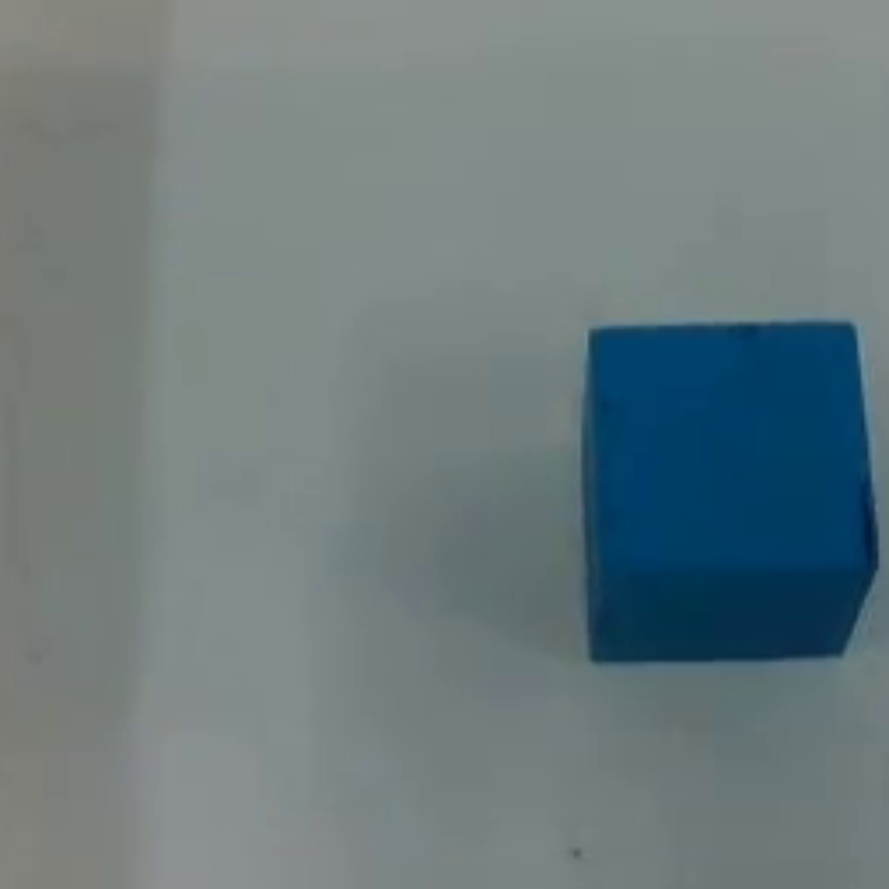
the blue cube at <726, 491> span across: 5cm
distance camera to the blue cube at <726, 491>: 38cm
